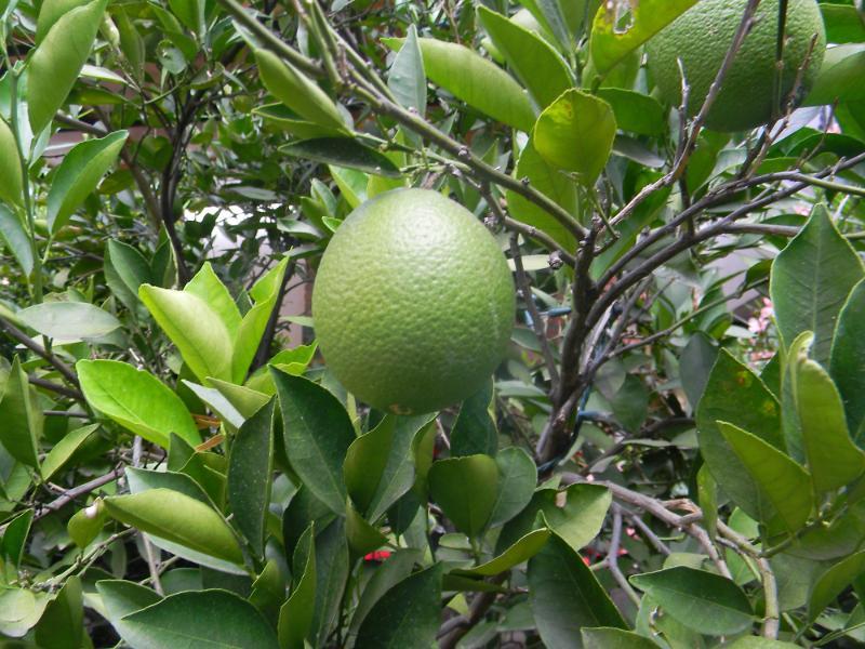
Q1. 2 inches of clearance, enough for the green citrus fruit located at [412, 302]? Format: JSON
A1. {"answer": false}

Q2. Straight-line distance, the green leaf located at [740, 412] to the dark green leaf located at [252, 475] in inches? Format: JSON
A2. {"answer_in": 7.5}

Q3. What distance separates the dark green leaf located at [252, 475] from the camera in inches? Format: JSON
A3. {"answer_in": 15.1}

